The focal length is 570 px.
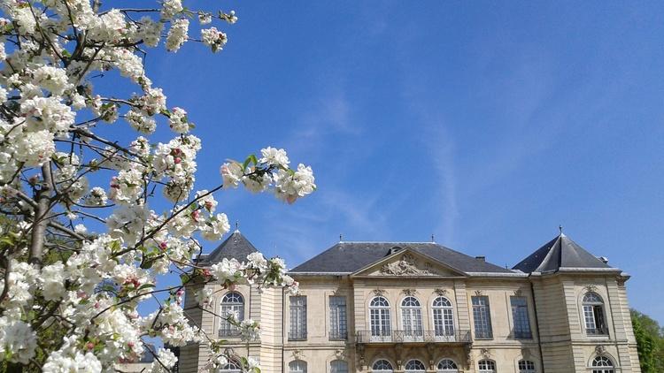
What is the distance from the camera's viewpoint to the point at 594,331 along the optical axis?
21.6m

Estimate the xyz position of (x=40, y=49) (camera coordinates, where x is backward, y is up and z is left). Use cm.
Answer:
(-481, 115, 245)

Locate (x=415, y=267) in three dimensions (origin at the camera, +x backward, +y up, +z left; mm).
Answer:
(-22172, -3131, -3234)

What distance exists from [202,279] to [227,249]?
1769cm

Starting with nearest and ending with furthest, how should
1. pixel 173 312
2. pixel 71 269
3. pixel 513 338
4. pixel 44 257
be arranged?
pixel 71 269, pixel 173 312, pixel 44 257, pixel 513 338

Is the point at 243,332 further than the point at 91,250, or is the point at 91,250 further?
the point at 243,332

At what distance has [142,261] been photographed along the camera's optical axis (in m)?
4.20

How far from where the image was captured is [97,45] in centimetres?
507

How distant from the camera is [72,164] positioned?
194 inches

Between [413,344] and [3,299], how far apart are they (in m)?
18.9

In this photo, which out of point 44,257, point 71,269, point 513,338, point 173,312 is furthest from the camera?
point 513,338

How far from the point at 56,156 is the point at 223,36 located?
7.34 feet

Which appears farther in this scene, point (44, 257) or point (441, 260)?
point (441, 260)

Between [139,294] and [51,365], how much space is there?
94 cm

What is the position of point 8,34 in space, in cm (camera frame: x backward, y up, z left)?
(-480, 127, 271)

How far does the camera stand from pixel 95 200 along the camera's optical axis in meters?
5.33

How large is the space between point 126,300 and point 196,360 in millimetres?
17274

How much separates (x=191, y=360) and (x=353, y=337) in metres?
5.84

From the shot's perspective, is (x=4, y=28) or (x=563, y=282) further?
(x=563, y=282)

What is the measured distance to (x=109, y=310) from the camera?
341 centimetres

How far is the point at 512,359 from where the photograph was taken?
2166 centimetres

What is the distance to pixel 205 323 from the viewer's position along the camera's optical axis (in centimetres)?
2034

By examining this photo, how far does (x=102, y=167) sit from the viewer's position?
5055 mm
